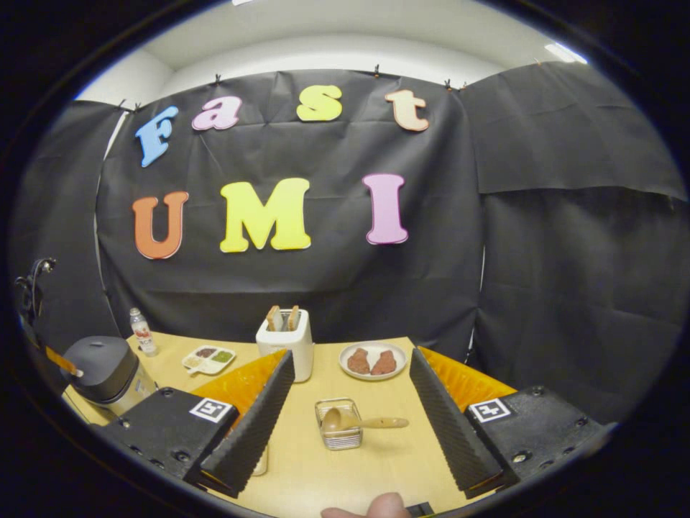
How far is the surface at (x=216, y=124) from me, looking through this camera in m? 0.745 m
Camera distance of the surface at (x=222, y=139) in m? 0.769 m
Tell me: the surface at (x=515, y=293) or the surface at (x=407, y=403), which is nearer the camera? the surface at (x=407, y=403)
